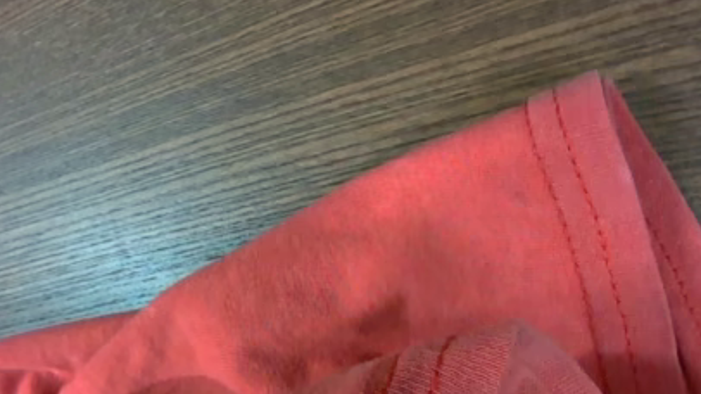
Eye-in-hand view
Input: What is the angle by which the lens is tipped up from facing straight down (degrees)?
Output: 20
